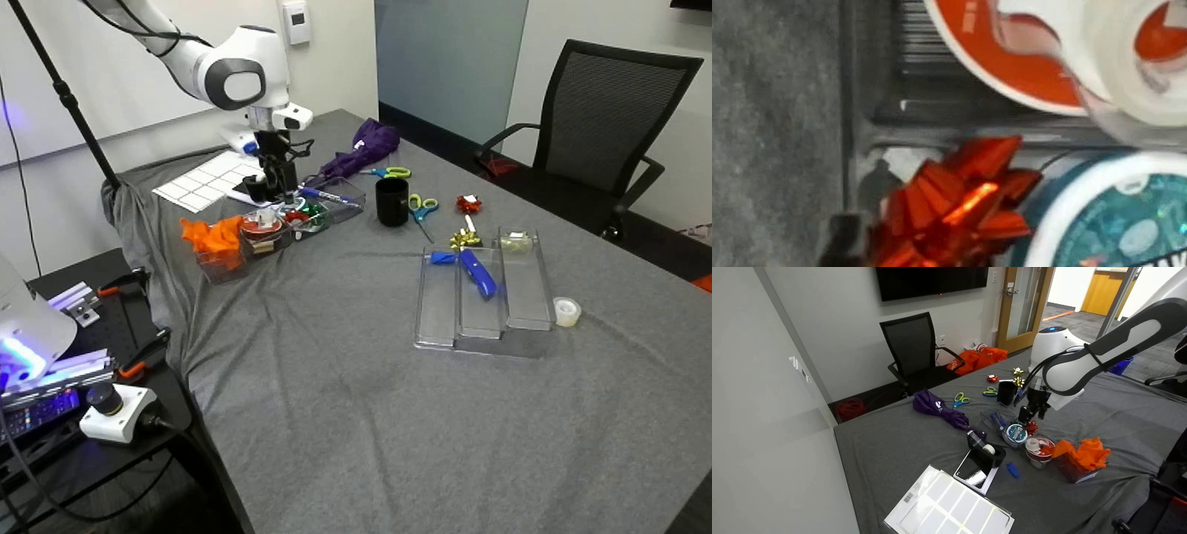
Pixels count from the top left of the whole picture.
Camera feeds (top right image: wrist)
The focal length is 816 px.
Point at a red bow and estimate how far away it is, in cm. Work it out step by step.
Pixel: (946, 234)
Opposite edges: (889, 197), (991, 261)
Apparent span = sqrt((991 - 889)^2 + (261 - 197)^2) = 120 px
Physical span: about 3.4 cm
Depth = focal length * physical span / apparent span = 816 * 3.4 / 120 = 23.1 cm
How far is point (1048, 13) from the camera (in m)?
0.201
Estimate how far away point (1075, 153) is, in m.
0.233
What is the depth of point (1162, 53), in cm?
20.1
